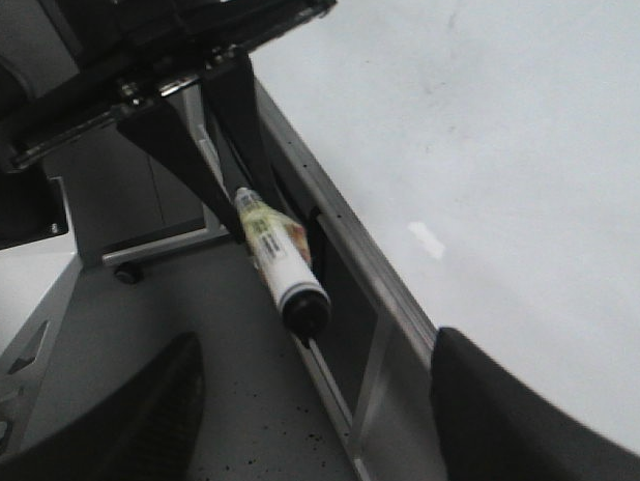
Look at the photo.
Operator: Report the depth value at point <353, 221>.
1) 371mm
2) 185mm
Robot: 1
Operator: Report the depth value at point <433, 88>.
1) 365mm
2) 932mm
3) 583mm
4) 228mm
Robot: 1
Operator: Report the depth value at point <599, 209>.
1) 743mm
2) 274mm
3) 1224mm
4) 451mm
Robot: 2
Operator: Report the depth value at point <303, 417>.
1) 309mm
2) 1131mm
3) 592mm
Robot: 2
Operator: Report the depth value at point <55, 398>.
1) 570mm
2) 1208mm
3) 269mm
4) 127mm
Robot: 2
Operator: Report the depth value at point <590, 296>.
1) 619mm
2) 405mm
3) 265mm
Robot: 3
